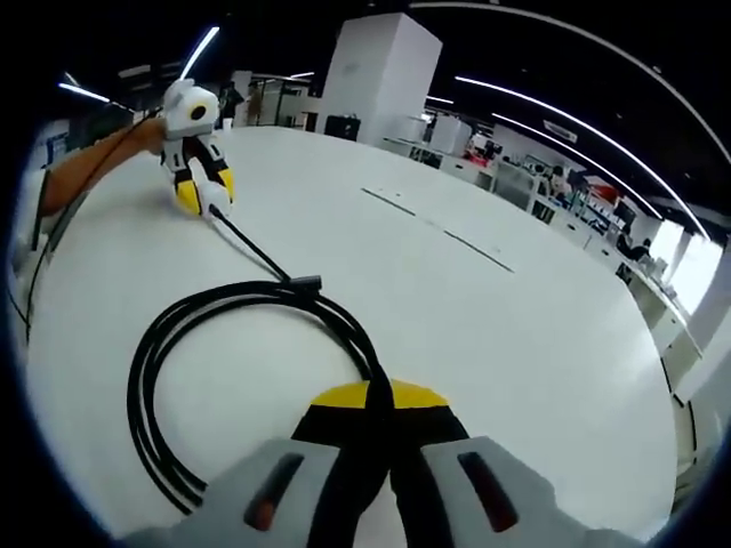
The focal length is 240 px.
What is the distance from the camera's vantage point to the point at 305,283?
0.565 feet

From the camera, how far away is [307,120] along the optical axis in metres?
3.096

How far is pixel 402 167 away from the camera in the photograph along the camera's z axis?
779mm

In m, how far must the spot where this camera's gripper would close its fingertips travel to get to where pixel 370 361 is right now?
0.019

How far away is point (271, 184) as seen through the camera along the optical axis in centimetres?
38.1

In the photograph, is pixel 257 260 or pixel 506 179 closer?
pixel 257 260

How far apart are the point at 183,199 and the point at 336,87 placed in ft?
11.261

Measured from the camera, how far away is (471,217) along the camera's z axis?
0.459m

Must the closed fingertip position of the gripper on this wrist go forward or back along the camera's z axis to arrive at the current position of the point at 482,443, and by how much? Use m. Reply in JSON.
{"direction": "back", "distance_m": 0.073}

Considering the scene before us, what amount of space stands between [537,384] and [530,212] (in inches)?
72.16

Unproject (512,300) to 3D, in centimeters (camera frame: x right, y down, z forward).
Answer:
(15.3, 2.6, 24.4)

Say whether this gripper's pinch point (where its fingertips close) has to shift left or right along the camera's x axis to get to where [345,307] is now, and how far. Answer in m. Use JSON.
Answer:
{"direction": "left", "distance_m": 0.036}

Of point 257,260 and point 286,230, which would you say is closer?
point 257,260

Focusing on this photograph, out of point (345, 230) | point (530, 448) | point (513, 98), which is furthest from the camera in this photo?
point (513, 98)

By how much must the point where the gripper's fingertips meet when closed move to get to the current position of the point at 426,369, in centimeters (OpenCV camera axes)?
(2.2, 0.6, 2.4)

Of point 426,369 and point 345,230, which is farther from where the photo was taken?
point 345,230

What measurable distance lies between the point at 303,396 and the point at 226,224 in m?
0.201

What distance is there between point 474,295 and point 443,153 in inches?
92.21

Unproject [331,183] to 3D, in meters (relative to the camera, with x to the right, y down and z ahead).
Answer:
(-0.090, -0.186, 0.442)

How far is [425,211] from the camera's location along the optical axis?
1.354ft

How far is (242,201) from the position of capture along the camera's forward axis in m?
0.301

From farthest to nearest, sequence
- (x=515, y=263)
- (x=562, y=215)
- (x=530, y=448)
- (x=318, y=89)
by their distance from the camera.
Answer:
1. (x=318, y=89)
2. (x=562, y=215)
3. (x=515, y=263)
4. (x=530, y=448)

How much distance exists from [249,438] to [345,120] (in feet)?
9.939

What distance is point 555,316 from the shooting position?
239mm

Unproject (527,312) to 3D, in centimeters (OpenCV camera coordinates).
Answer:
(16.9, 3.9, 23.3)

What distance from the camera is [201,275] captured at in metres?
0.169

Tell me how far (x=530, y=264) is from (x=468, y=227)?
0.128 m
